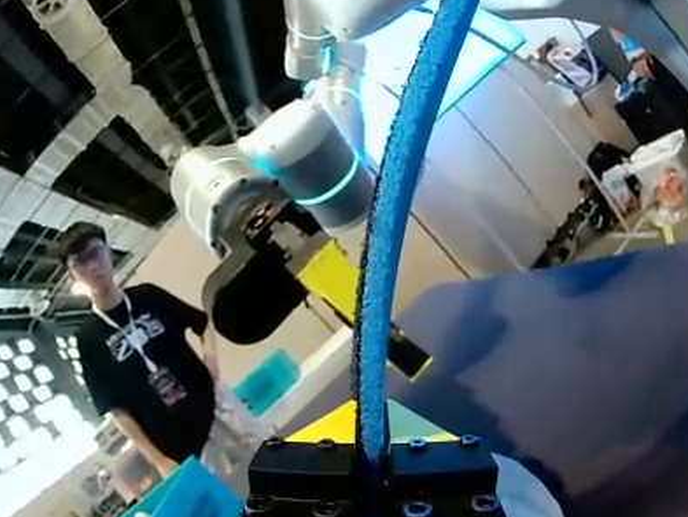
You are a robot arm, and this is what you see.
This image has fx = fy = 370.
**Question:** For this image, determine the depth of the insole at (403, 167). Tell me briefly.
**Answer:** Maybe 6.7 centimeters.

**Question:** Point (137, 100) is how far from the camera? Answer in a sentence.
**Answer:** Point (137, 100) sits about 393.0 centimeters away.

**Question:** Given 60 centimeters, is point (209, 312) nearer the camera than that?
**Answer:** Yes

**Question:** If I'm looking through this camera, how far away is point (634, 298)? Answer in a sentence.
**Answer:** Point (634, 298) sits about 26.8 centimeters away.

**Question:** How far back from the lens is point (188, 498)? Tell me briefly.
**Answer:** About 45.5 centimeters.

